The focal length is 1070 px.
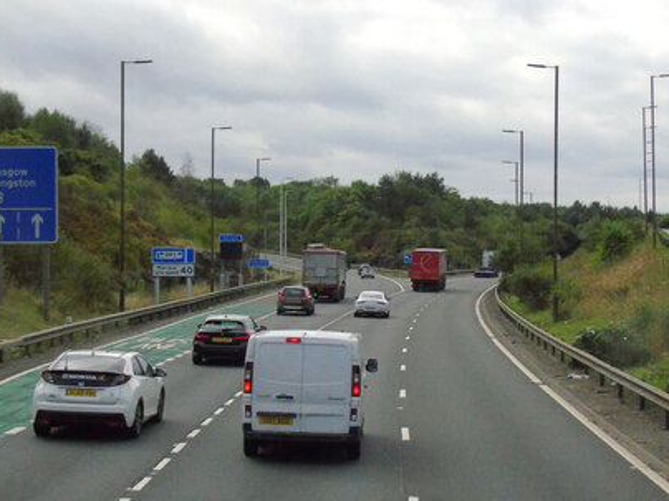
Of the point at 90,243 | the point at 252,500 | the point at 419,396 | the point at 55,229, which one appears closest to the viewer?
the point at 252,500

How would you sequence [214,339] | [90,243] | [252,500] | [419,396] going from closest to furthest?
[252,500]
[419,396]
[214,339]
[90,243]

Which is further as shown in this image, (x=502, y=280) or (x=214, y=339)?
(x=502, y=280)

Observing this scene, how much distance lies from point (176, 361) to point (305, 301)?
2363 cm

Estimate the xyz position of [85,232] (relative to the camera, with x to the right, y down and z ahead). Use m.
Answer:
(-16.86, -1.24, 74.16)

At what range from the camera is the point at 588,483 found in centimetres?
1368

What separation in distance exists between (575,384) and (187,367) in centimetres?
1091

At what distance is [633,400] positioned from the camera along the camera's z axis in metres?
23.1

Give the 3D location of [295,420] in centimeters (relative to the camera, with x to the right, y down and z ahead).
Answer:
(-55, 243, 1540)

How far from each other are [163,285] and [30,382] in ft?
171

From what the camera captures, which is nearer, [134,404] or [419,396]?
[134,404]

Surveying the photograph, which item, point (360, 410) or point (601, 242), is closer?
point (360, 410)

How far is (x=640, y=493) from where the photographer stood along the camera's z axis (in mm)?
12999

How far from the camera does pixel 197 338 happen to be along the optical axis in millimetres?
31092

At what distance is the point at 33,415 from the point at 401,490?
683 cm

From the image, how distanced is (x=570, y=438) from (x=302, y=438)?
16.5 ft

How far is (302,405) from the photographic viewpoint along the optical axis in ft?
50.6

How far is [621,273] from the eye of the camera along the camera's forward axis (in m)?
58.8

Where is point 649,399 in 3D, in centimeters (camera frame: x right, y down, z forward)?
(587, 278, 1967)

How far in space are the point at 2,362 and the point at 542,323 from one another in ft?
93.2

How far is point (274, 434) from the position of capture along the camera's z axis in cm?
1536

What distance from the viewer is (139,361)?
61.7 feet

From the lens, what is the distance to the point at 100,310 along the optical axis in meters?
49.1
